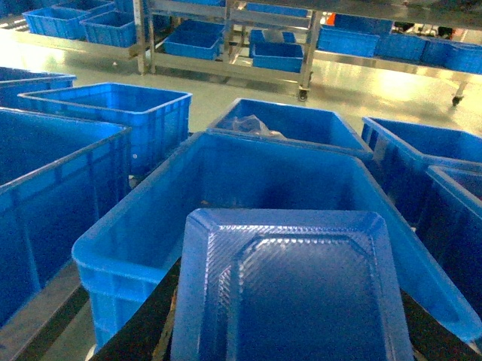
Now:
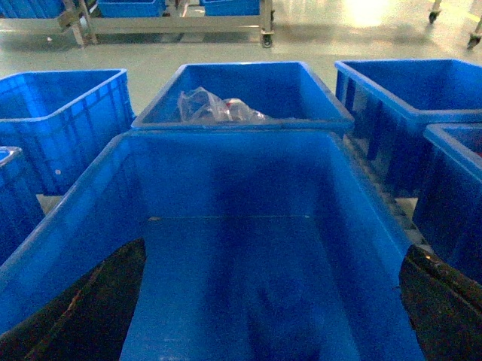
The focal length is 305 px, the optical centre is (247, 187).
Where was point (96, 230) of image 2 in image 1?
[179, 187]
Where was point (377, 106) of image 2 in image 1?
[393, 151]
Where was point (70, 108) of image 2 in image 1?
[156, 111]
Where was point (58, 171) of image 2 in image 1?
[135, 155]
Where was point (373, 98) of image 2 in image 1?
[390, 145]
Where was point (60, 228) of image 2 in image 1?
[169, 172]
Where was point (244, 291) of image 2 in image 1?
hidden
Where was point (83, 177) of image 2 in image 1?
[179, 149]
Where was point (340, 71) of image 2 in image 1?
[366, 124]
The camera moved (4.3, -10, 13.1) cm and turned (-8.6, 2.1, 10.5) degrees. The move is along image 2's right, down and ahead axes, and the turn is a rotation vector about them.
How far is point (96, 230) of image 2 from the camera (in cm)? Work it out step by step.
Match in image 1: (179, 187)
Lens distortion: small
Corrected for the turn = (179, 187) rotated by (8.6, -2.1, -10.5) degrees = (164, 155)
Disparity in y = 155 - 230 = -75 px
Pixels from centre = 155 - 187 = -32 px
Depth = (focal length * move down - pixels from centre * move ahead) / disparity = (305 * (-10) - (-32) * 13.1) / (-75) = (-3050 - (-419.2)) / (-75) = -2630.8 / (-75) = 35.1 cm
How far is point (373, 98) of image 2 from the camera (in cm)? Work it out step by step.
Match in image 1: (390, 145)
Lens distortion: small
Corrected for the turn = (390, 145) rotated by (8.6, -2.1, -10.5) degrees = (367, 73)
Disparity in y = 73 - 98 = -25 px
Pixels from centre = 73 - 187 = -114 px
Depth = (focal length * move down - pixels from centre * move ahead) / disparity = (305 * (-10) - (-114) * 13.1) / (-25) = (-3050 - (-1493.4)) / (-25) = -1556.6 / (-25) = 62.3 cm
